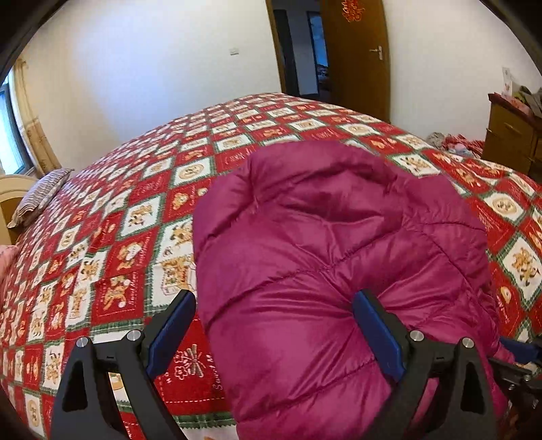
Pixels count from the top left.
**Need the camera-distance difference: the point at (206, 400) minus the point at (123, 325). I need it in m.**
-0.053 m

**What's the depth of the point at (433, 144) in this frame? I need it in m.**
1.292 m

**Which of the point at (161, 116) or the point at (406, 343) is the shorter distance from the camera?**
the point at (406, 343)

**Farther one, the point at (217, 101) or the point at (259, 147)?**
the point at (217, 101)

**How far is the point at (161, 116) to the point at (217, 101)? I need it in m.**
0.609 m

